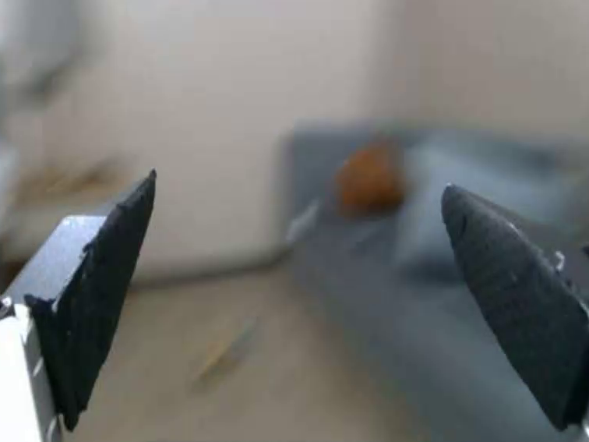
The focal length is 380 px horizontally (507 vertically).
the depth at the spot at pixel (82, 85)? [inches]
about 64.1 in
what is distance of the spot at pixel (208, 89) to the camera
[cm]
about 184.2 cm
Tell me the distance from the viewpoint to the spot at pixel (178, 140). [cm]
about 183.0 cm
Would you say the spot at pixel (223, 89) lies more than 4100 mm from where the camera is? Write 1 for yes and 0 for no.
0
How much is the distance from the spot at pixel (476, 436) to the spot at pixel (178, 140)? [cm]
about 149.8 cm
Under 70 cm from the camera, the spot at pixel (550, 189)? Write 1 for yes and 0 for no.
0
